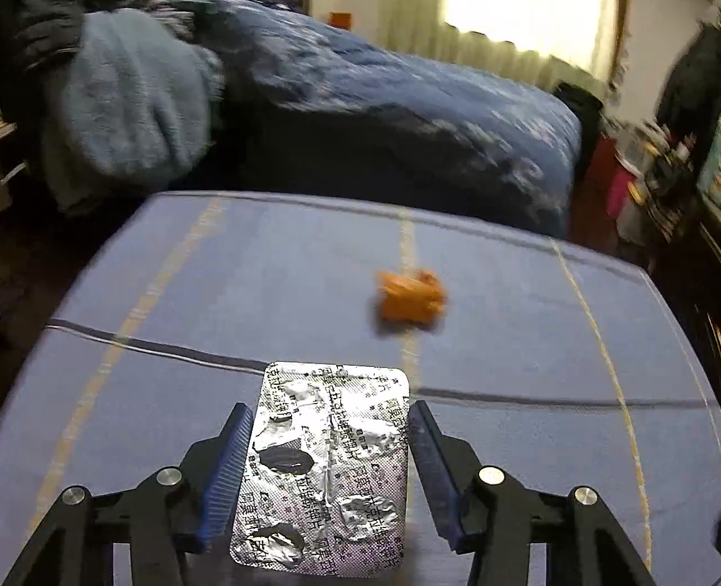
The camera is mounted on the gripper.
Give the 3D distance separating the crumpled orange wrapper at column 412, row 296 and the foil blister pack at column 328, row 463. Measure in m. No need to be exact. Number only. 0.11
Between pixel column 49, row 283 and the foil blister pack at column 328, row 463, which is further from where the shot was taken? pixel column 49, row 283
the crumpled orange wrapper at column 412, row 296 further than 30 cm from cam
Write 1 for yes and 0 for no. 0
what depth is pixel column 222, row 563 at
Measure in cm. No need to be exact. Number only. 9
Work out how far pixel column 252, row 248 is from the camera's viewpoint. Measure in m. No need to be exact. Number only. 0.23
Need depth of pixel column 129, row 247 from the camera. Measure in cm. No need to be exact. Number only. 22
